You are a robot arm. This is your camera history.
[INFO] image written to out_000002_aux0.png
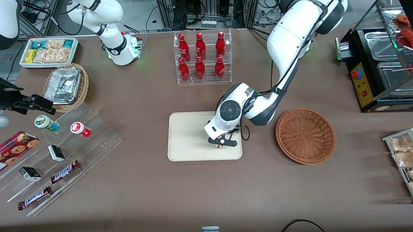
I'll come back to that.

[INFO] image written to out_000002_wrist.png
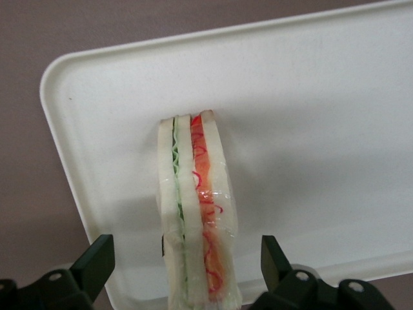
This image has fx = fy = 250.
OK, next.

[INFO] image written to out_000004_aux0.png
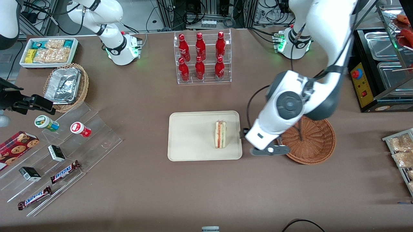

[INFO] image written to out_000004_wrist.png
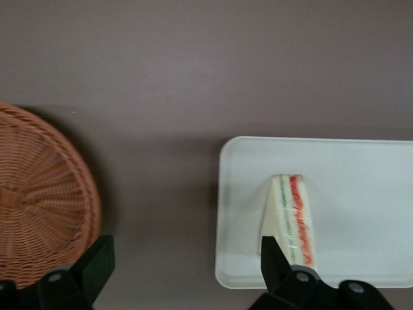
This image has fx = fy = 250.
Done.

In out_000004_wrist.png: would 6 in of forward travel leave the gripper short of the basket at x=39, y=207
Yes
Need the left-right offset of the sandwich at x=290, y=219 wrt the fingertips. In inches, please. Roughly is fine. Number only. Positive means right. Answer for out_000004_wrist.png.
5
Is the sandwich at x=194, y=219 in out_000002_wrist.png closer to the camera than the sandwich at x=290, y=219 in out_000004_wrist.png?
Yes
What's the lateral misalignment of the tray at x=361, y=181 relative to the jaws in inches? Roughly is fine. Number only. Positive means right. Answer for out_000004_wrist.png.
10
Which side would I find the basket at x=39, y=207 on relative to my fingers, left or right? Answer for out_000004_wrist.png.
left
